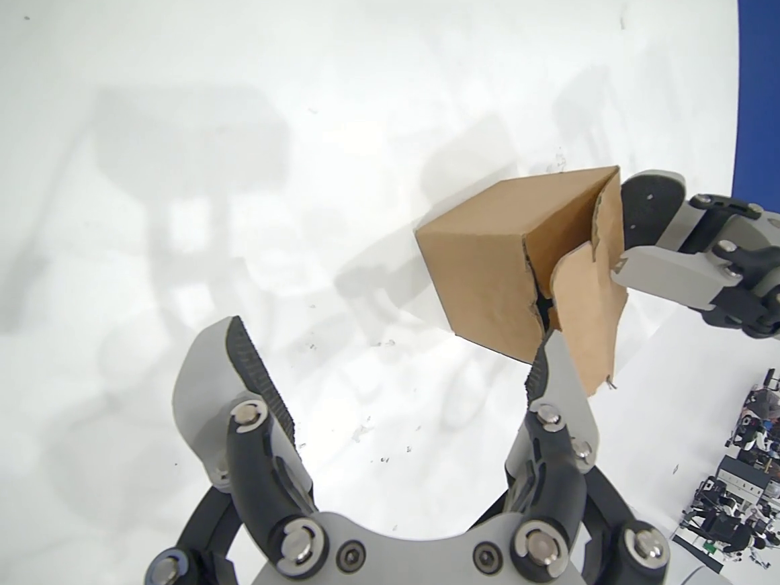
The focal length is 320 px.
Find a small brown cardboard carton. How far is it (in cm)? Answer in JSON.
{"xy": [482, 259], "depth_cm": 16.0}
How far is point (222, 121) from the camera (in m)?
0.130
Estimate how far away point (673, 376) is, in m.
2.877
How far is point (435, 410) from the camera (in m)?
0.251
